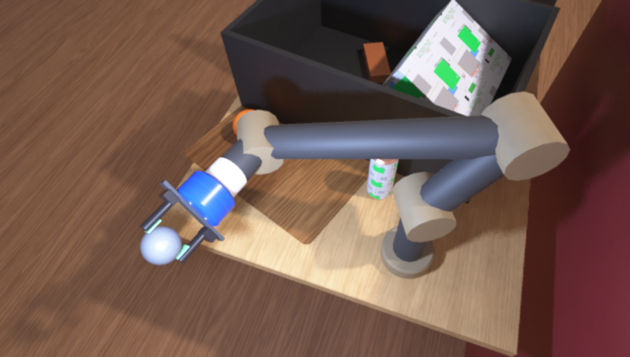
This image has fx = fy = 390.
1. How far off is the block at 376,62 from whoever took this picture? Measure in mm.
1031 mm
2. What's the camera depth reading for the can at 381,178? Measure in mm.
760 mm
3. How far is the can at 381,178 from the box at 452,64? Measure in mm.
292 mm
4. How far does the block at 376,62 sit from the ball at 160,245? Measure in mm.
739 mm
5. Tell me the distance between the camera and the box at 452,64. Measure in mm.
814 mm
